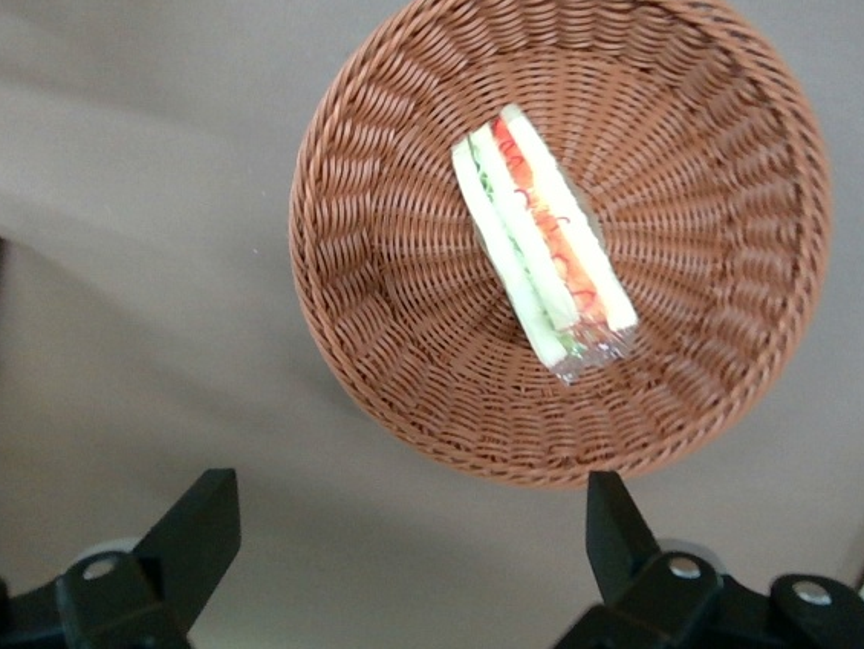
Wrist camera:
**Question:** Can you tell how far the sandwich at (542, 250) is from the camera? Roughly is fine.
**Answer:** 11 in

**Question:** Hey, is the basket at (357, 244) within 20 in of your fingertips right now?
**Answer:** yes

**Question:** How far do the fingertips need to slide left or right to match up with the sandwich at (542, 250)? Roughly is fine.
**Answer:** right: 2 in

